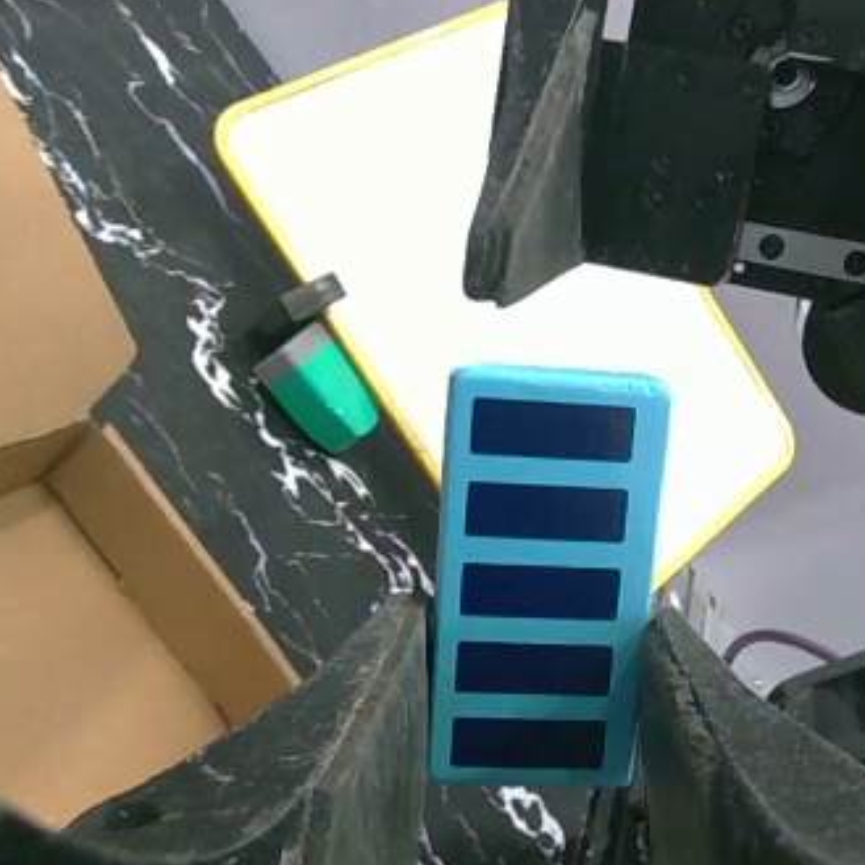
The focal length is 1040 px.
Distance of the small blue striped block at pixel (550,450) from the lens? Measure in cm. In camera coordinates, the small blue striped block at pixel (550,450) has a depth of 13.3cm.
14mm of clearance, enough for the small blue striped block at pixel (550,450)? No
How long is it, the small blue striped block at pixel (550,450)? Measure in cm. Lengthwise, the small blue striped block at pixel (550,450) comes in at around 5.6cm.
